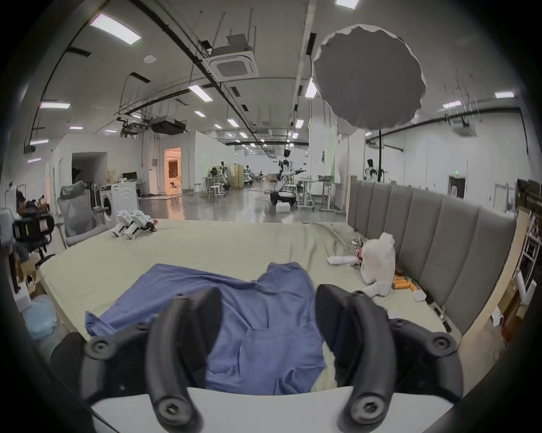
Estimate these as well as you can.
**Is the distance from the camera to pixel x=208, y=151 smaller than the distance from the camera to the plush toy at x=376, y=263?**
No

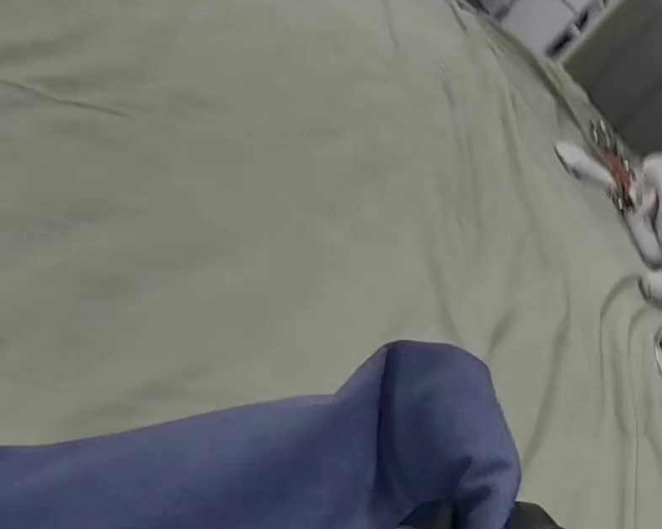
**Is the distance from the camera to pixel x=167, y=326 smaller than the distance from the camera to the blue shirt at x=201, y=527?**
No

